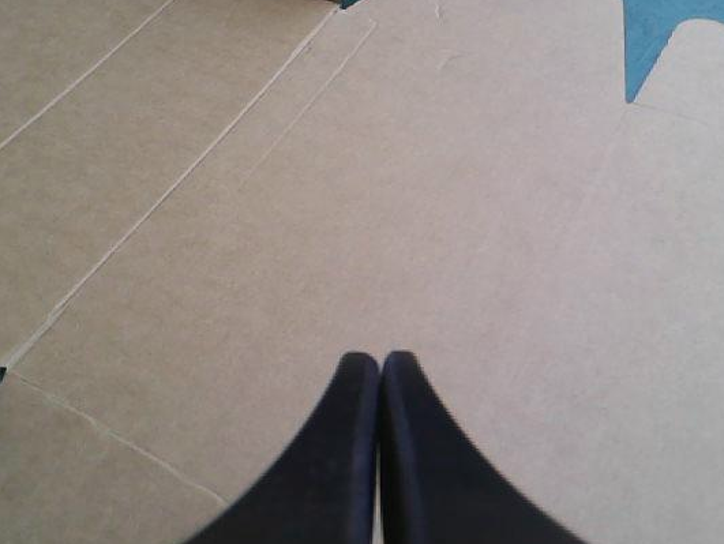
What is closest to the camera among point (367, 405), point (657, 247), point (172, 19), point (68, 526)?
point (367, 405)

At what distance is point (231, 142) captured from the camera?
36.0 cm

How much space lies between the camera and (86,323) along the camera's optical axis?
304mm

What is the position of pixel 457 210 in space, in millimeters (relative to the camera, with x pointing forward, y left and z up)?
(333, -48, 31)

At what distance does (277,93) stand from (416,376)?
0.987 feet

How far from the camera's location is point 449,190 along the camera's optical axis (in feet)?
1.115

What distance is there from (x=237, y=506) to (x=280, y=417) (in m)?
0.208

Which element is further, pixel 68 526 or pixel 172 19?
pixel 172 19

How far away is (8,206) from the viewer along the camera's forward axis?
0.339 meters

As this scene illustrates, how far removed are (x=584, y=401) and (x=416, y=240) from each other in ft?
0.338

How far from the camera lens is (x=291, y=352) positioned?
0.968ft

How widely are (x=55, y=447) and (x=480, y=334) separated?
0.179 metres

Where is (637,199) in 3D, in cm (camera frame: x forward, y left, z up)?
(33.5, -13.7, 3.6)

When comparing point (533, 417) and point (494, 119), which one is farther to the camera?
point (494, 119)

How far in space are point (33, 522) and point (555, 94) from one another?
321 mm

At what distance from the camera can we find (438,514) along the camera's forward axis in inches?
2.87

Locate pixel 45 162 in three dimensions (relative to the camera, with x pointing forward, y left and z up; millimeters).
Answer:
(354, 166, 57)

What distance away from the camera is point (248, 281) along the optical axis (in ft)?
1.030

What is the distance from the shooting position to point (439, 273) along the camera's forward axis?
314mm

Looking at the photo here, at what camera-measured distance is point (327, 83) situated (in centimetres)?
38.2

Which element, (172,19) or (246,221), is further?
(172,19)

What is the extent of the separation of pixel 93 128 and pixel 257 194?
104mm

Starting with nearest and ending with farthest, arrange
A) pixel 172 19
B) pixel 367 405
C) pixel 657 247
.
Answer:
pixel 367 405
pixel 657 247
pixel 172 19
